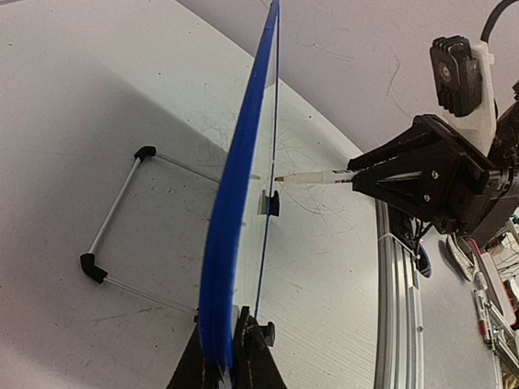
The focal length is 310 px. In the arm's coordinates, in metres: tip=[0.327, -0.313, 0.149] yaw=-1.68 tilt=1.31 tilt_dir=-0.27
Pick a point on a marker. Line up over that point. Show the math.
Marker: at (333, 176)
Where the gripper would land: (121, 373)
Gap right in the image: about 0.092 m
Gap up in the image: about 0.125 m
Image right, in the arm's axes = (cos(yaw), sin(yaw)) = (cos(-1.68), sin(-1.68)) = (-0.109, -0.994)
Image up, in the arm's axes = (-sin(yaw), cos(yaw)) = (0.994, -0.109)
Move = gap right * image right + gap up * image up = 0.092 * (-0.109, -0.994) + 0.125 * (0.994, -0.109) = (0.114, -0.105) m
New position = tip + move = (0.327, -0.313) + (0.114, -0.105) = (0.441, -0.418) m
Distance to move = sqrt(0.114^2 + (-0.105)^2) = 0.155 m
Lined up before moving (within 0.02 m)? 0.155 >= 0.02, so no
